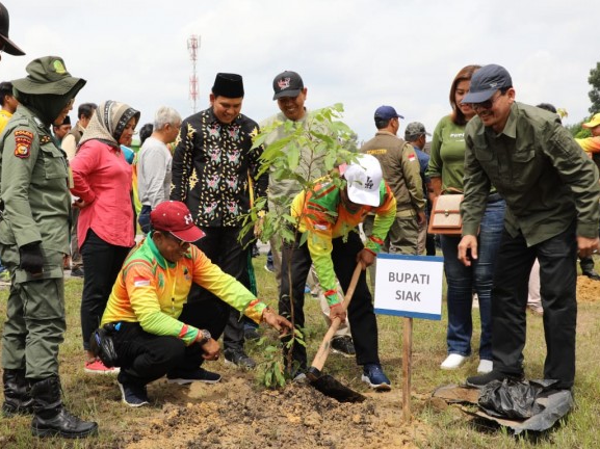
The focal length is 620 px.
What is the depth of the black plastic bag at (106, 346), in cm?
399.8
